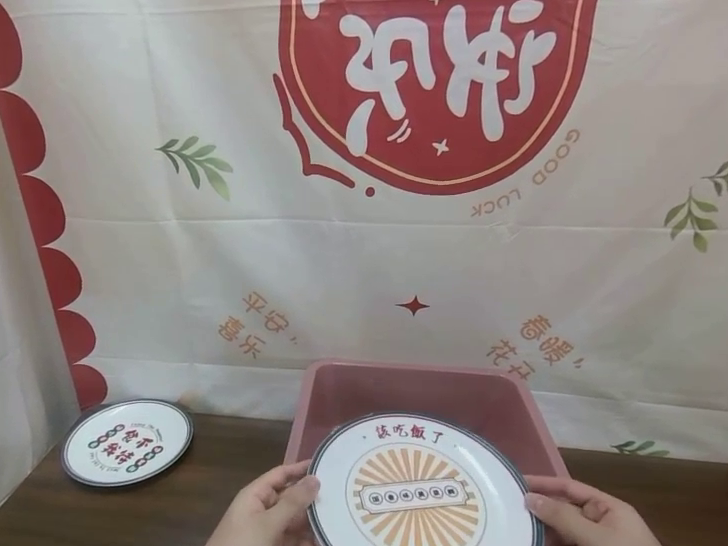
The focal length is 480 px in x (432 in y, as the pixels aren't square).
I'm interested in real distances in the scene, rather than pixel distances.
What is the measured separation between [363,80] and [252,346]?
414mm

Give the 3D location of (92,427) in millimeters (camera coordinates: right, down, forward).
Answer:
(-405, 259, 651)

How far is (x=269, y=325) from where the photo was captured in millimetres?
664

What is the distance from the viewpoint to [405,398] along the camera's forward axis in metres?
0.691

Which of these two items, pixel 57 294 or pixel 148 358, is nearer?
pixel 57 294

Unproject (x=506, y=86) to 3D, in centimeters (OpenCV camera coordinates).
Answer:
(14.3, -21.2, 52.8)

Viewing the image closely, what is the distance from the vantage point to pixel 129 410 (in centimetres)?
68.4

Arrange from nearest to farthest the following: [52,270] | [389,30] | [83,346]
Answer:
[389,30], [52,270], [83,346]

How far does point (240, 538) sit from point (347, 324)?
373mm

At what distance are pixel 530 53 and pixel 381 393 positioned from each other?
0.490m

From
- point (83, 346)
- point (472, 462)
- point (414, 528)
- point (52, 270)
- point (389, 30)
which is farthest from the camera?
point (83, 346)

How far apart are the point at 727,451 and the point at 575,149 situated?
505 mm

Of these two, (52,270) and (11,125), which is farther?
(52,270)

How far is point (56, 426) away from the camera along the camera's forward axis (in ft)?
2.126

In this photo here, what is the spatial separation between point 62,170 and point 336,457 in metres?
0.495

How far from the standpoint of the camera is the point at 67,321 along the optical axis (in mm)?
638

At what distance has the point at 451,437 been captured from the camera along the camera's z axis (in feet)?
1.454

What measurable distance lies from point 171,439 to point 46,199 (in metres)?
0.406

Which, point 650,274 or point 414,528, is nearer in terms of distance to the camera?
point 414,528

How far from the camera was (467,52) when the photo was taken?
512 millimetres

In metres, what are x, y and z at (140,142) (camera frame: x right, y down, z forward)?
(-0.266, -0.174, 0.542)

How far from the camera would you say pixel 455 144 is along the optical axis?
21.82 inches

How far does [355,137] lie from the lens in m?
0.543
